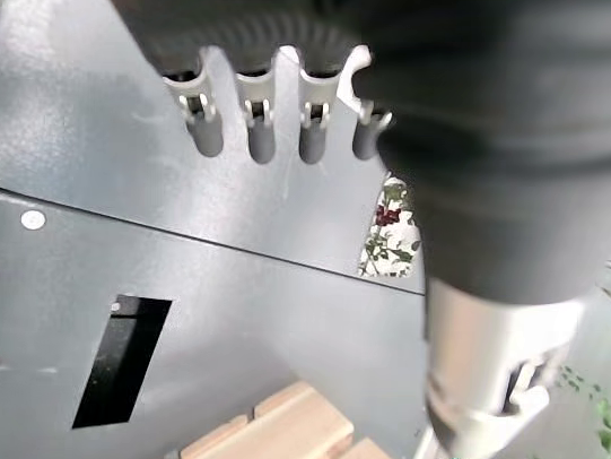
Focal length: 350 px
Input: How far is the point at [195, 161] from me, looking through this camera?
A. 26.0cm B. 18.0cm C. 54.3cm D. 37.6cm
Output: A. 26.0cm
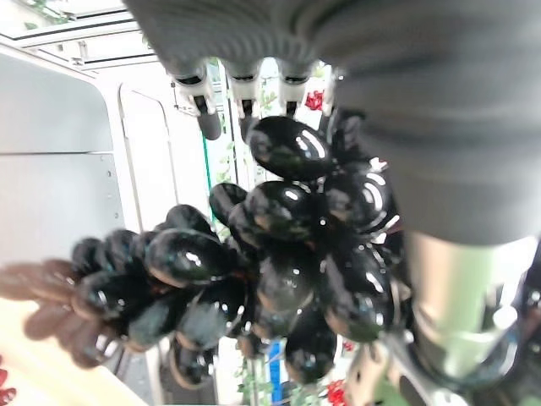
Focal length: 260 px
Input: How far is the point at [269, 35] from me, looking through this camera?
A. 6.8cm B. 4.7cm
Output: A. 6.8cm
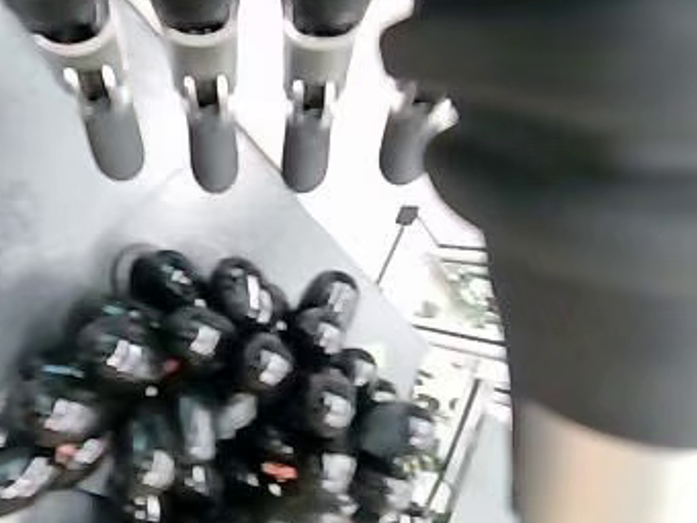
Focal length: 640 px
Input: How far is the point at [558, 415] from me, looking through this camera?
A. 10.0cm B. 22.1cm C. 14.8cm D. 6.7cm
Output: D. 6.7cm
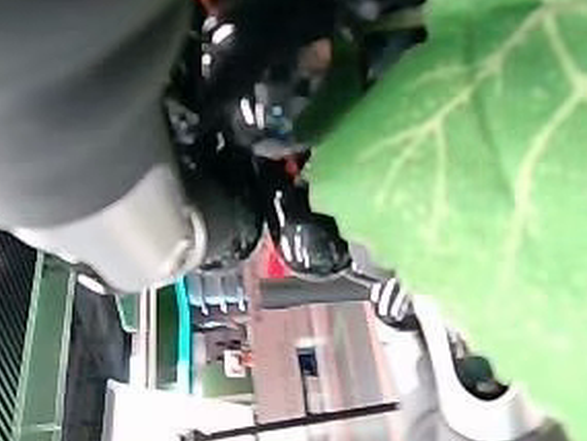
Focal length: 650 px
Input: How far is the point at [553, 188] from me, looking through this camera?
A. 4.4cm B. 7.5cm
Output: B. 7.5cm
